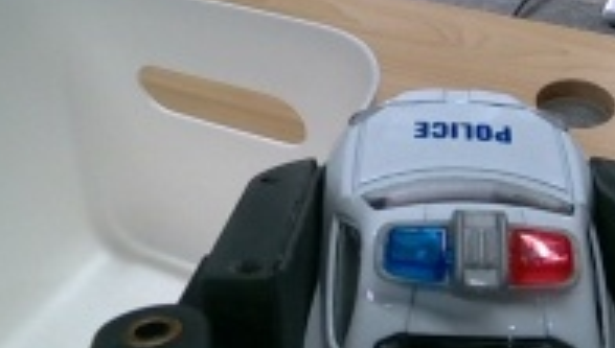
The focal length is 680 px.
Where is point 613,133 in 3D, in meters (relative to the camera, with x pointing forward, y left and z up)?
(0.391, -0.184, 0.025)

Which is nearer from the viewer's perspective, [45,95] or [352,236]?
[352,236]

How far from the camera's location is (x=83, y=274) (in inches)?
14.26

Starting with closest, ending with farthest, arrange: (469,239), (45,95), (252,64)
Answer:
(469,239) < (252,64) < (45,95)

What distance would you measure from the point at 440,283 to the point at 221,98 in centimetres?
40.1

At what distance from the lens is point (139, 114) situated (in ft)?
1.040

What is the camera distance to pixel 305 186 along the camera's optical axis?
9.4 cm

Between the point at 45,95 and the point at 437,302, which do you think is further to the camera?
the point at 45,95

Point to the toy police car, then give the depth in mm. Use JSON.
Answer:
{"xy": [462, 318], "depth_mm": 75}

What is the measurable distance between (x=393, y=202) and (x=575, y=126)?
0.365 metres

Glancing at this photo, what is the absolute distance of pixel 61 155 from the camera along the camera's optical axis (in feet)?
1.104

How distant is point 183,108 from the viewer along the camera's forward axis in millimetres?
464

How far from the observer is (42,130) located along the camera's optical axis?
0.324 meters

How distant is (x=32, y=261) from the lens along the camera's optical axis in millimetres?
343

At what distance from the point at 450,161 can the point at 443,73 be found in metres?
0.384

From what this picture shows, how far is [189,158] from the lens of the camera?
0.318 meters

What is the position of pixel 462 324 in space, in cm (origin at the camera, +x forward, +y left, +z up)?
(7.5, -1.7, -1.7)

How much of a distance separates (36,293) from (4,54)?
0.385 ft
